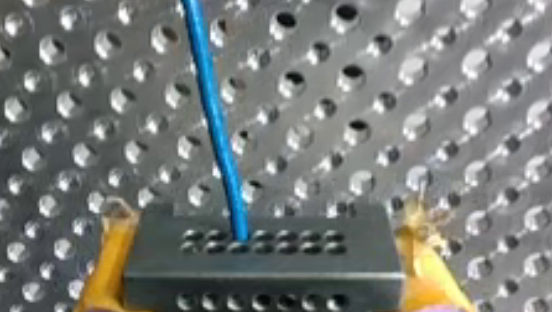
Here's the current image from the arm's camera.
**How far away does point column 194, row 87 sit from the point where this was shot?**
Around 256 millimetres

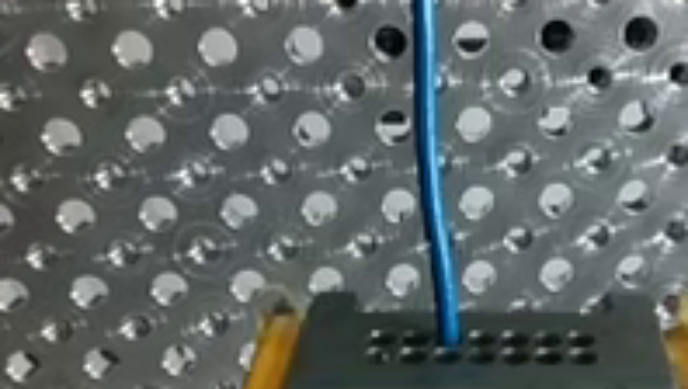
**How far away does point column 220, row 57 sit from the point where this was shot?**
Around 263 millimetres

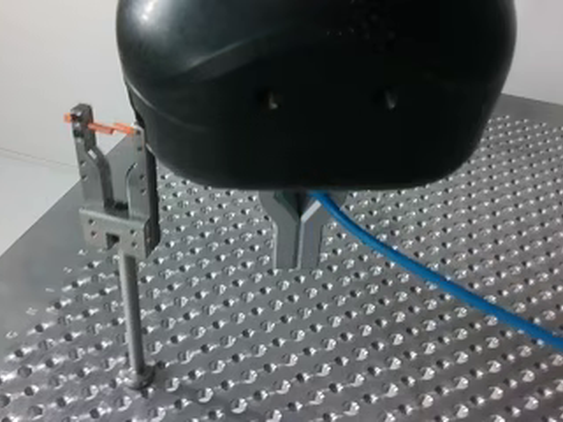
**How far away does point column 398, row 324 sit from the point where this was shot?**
Around 357 millimetres

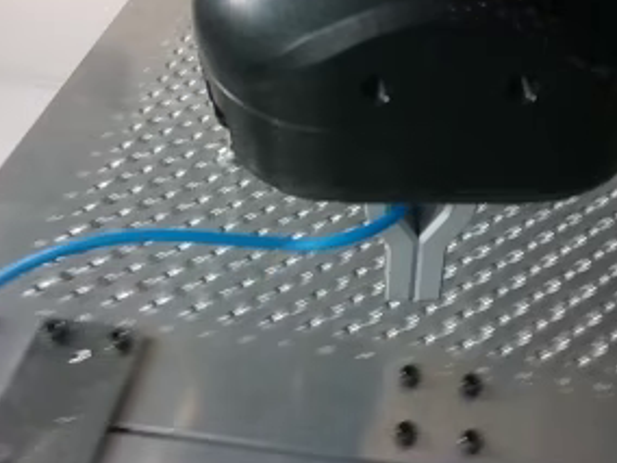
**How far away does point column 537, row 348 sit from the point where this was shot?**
Around 333 millimetres

